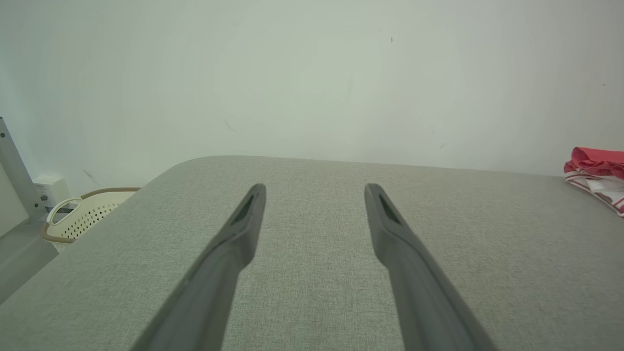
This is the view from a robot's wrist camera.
Need depth of the cream perforated basket from the camera. (in cm) Reply in plain English.
About 64.5 centimetres.
